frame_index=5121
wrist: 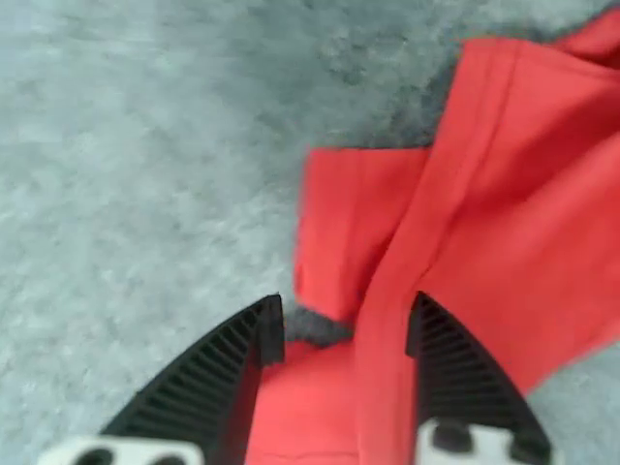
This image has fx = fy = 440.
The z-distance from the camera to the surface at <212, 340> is 4 in.
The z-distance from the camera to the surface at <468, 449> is 3 in.
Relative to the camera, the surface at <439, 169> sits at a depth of 6 in.
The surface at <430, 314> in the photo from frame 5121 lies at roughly 5 in from the camera.
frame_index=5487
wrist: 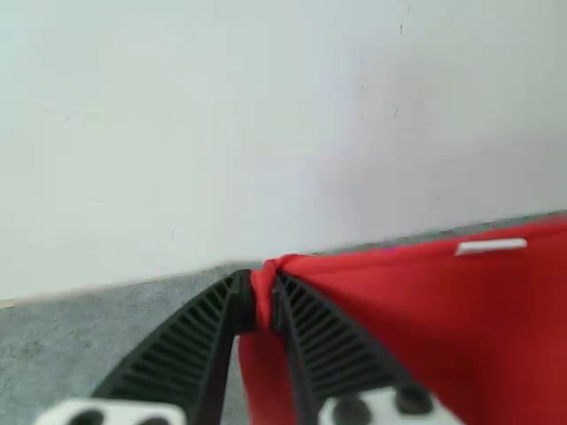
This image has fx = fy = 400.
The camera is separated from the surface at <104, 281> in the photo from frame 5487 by 13 in.
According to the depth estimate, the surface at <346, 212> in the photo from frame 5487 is 11 in from the camera.
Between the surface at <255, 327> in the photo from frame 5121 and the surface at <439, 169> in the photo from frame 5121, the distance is 4 in.
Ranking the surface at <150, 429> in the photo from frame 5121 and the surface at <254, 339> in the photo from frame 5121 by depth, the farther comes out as the surface at <254, 339> in the photo from frame 5121.
